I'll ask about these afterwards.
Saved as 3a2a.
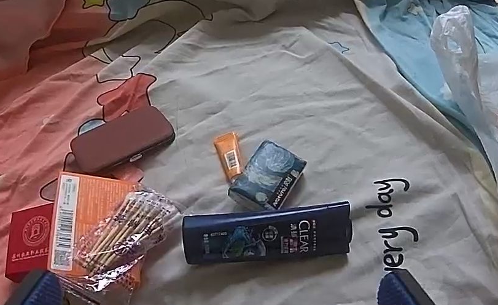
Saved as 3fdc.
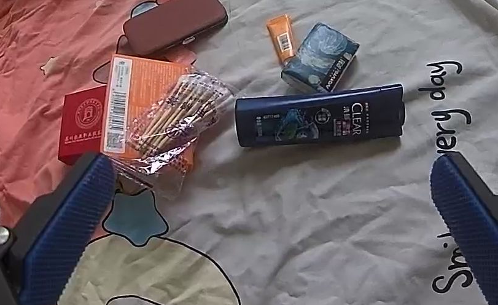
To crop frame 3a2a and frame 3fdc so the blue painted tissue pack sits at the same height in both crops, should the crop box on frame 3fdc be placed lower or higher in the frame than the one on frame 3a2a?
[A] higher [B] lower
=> A
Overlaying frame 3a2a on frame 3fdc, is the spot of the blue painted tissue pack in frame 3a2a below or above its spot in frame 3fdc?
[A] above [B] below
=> B
